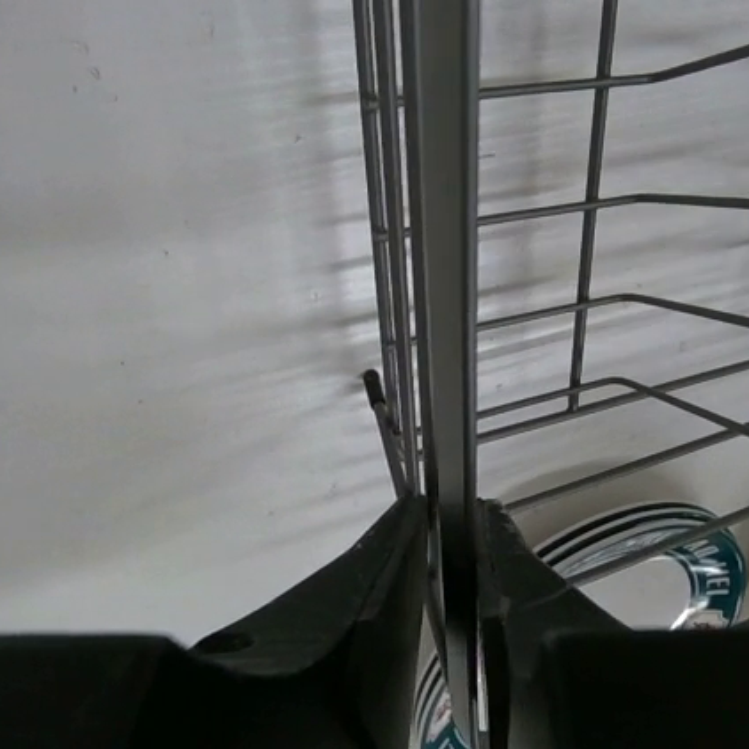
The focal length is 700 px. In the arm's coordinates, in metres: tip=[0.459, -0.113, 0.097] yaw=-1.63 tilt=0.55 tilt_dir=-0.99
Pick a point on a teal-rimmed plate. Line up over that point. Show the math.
Teal-rimmed plate: at (662, 559)
Where the gripper would land: (335, 361)
Error right in the picture ≈ 0.144 m
Error up in the picture ≈ -0.136 m
Picture right, in the arm's axes = (cos(yaw), sin(yaw)) = (cos(-1.63), sin(-1.63)) = (-0.059, -0.998)
Picture up, in the arm's axes = (-sin(yaw), cos(yaw)) = (0.998, -0.059)
Move = error right × picture right + error up × picture up = 0.144 × (-0.059, -0.998) + (-0.136) × (0.998, -0.059) = (-0.144, -0.136) m
Target = tip + move = (0.459, -0.113) + (-0.144, -0.136) = (0.315, -0.249) m
Length of the move = √((-0.144)² + (-0.136)²) = 0.198 m
Lined up to begin with (within 0.02 m)? 0.198 ≥ 0.02, so no
